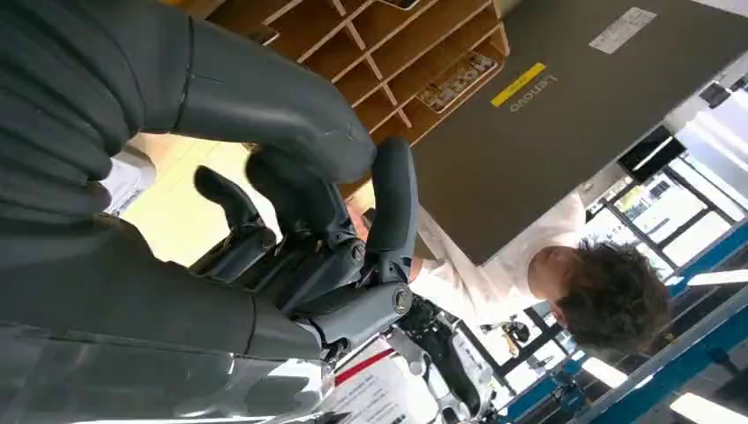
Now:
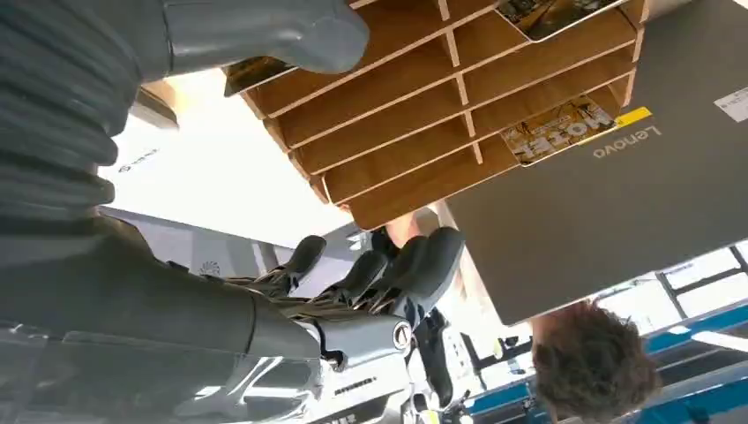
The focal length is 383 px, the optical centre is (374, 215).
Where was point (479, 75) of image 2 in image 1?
[385, 54]
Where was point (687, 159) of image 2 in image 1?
[582, 92]
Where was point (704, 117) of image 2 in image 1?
[587, 58]
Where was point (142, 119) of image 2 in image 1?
[123, 161]
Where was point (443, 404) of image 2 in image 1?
[473, 412]
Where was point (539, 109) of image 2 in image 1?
[440, 70]
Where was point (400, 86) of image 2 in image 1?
[325, 74]
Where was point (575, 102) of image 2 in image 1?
[465, 58]
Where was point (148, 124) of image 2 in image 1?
[129, 164]
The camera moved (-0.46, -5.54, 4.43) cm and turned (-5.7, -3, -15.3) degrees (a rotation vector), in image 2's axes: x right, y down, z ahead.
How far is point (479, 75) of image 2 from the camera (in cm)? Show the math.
Match in image 1: (385, 54)
Lens distortion: small
Corrected for the turn = (385, 54) rotated by (5.7, 3, 15.3) degrees = (456, 18)
Parallax in y = 18 - 75 = -57 px
Pixels from centre = 18 - 215 = -197 px
Depth = (focal length * move down - pixels from centre * move ahead) / parallax = (383 * (-5.54) - (-197) * 4.43) / (-57) = (-2121.82 - (-872.71)) / (-57) = -1249.11 / (-57) = 21.9 cm
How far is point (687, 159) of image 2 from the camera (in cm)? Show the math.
Match in image 1: (582, 92)
Lens distortion: small
Corrected for the turn = (582, 92) rotated by (5.7, 3, 15.3) degrees = (648, 111)
Parallax in y = 111 - 159 = -48 px
Pixels from centre = 111 - 215 = -104 px
Depth = (focal length * move down - pixels from centre * move ahead) / parallax = (383 * (-5.54) - (-104) * 4.43) / (-48) = (-2121.82 - (-460.72)) / (-48) = -1661.1 / (-48) = 34.6 cm
